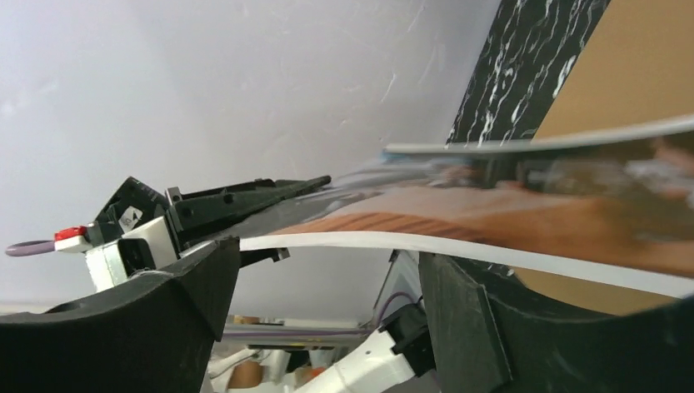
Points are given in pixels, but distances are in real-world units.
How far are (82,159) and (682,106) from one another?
0.794 meters

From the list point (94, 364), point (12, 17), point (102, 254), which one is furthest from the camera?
point (12, 17)

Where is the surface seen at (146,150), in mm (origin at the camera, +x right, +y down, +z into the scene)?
(-337, -78, 602)

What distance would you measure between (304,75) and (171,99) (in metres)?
0.220

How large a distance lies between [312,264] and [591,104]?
0.568 metres

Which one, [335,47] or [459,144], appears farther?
[459,144]

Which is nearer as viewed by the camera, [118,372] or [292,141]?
[118,372]

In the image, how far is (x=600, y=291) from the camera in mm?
389

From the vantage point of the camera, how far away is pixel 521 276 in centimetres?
49.1

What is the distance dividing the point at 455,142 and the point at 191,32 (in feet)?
1.596

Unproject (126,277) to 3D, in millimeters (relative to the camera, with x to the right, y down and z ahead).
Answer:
(-144, 53, 232)

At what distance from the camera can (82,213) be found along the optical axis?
24.33 inches

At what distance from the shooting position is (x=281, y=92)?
619mm

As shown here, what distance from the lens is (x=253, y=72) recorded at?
0.596 m

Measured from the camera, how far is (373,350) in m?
0.484

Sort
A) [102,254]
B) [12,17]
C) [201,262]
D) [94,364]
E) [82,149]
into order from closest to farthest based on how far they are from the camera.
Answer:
[94,364] → [201,262] → [102,254] → [12,17] → [82,149]

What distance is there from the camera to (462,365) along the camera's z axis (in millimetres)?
99

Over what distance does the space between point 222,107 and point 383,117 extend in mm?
287

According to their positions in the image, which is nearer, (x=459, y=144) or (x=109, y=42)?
(x=109, y=42)

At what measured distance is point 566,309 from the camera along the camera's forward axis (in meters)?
0.073

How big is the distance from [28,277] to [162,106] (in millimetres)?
433

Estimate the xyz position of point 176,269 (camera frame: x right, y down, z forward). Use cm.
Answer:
(-4.9, 2.1, 10.3)

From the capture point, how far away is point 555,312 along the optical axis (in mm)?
69
